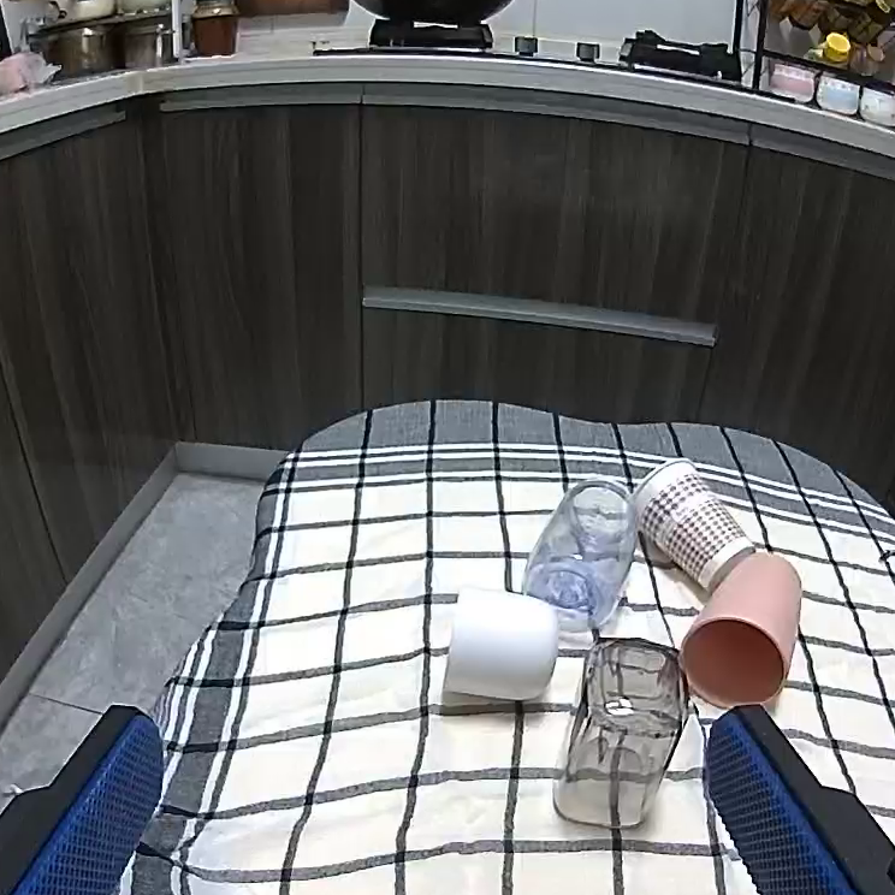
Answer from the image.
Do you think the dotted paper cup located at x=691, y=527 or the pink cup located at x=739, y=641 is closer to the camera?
The pink cup is nearer.
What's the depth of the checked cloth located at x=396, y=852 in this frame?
Maybe 36.9 centimetres.
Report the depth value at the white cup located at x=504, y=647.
42.5 centimetres.
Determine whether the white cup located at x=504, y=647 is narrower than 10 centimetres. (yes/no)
yes
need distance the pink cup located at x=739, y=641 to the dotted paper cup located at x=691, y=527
11.0 centimetres
